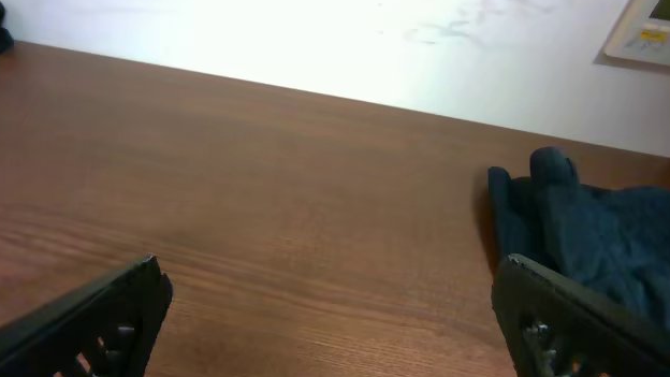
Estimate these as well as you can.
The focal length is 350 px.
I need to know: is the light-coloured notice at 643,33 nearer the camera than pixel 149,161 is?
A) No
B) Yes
A

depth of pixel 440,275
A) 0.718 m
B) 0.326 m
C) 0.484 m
B

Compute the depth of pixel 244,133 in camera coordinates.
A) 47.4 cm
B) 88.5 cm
A

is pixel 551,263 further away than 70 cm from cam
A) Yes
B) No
B

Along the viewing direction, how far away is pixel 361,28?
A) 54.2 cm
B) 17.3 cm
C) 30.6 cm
A

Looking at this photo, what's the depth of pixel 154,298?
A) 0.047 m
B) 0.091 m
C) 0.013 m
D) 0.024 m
B

